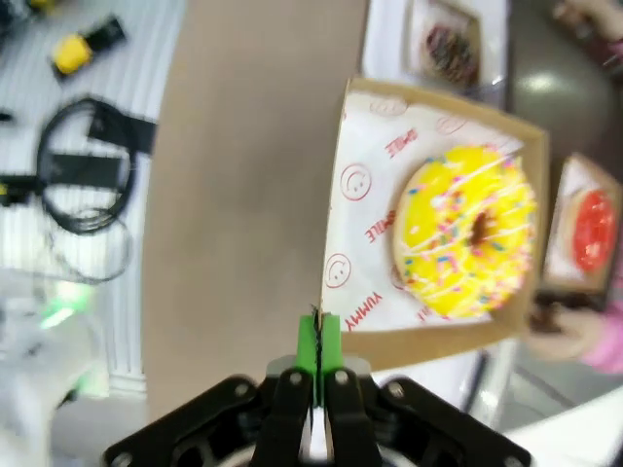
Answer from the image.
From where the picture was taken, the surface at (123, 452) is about 67 mm away.
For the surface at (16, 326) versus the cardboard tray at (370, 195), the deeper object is the surface at (16, 326).
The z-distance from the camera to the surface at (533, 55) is 319 mm.
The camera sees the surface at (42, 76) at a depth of 462 mm.
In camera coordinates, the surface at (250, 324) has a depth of 483 mm.
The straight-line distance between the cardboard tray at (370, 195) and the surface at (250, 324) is 356 mm.
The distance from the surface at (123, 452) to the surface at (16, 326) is 579 mm.
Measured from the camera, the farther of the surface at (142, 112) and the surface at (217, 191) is the surface at (142, 112).
